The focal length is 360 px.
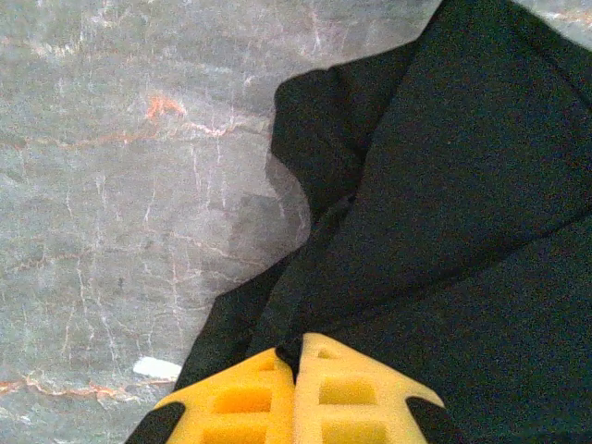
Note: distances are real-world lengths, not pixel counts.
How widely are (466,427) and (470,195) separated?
124mm

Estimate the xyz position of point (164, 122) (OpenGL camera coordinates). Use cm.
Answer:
(-6.5, 5.1, -18.4)

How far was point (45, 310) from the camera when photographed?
181mm

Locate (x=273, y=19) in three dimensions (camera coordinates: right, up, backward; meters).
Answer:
(-0.009, 0.106, -0.189)

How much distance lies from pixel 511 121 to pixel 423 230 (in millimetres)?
79

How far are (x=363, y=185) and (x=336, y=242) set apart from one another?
33mm

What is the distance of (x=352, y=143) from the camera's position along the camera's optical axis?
0.189 meters

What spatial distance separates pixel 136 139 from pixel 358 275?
0.132 m

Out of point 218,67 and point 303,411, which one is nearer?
point 303,411

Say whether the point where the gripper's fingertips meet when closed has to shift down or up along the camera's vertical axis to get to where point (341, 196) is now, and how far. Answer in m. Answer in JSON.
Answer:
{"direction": "up", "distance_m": 0.048}

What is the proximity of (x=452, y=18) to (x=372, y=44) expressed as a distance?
0.156ft

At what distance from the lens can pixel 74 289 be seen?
7.16 inches

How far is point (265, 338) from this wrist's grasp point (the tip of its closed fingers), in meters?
0.089

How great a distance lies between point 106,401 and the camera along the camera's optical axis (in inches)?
7.28

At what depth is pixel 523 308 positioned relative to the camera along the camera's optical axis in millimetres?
190

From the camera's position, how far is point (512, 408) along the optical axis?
194 millimetres

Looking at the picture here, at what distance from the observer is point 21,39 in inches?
6.94

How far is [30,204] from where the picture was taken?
0.586 feet

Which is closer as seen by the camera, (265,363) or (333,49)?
(265,363)

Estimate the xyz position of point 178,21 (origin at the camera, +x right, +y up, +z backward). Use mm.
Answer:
(-58, 102, -184)

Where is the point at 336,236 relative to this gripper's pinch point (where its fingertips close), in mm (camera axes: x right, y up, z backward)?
(22, 28, -92)

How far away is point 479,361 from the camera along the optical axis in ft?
0.616

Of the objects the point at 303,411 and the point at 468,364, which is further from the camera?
the point at 468,364

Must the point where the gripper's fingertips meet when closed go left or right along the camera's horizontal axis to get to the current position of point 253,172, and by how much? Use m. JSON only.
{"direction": "left", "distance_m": 0.021}
